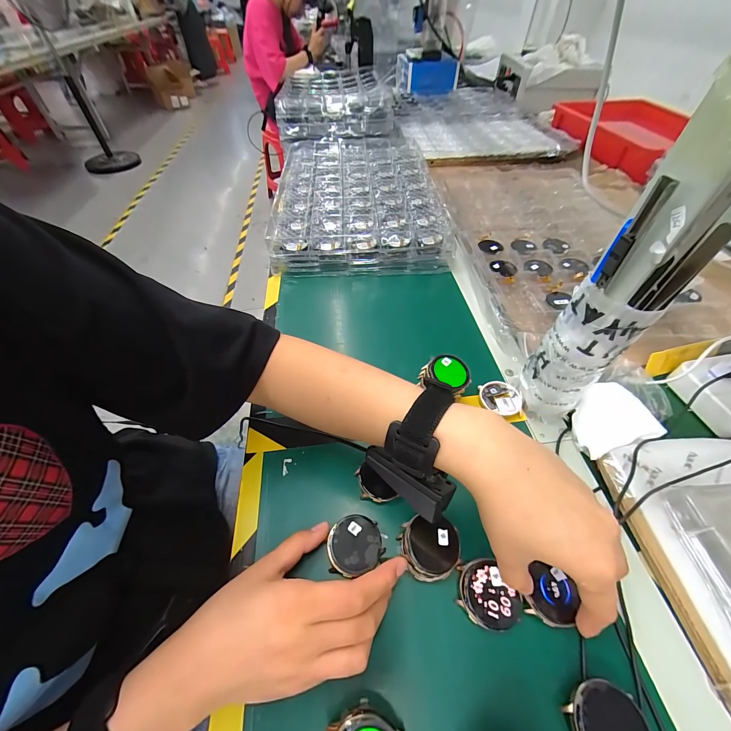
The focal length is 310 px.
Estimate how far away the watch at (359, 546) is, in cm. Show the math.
Opposite edges: (355, 513), (355, 578)
Physical size ≈ 5.4 cm
Size in pixels = 578 - 513 = 65 px
Depth = focal length × physical size / size in pixels = 310 × 5.4 / 65 = 25.8 cm
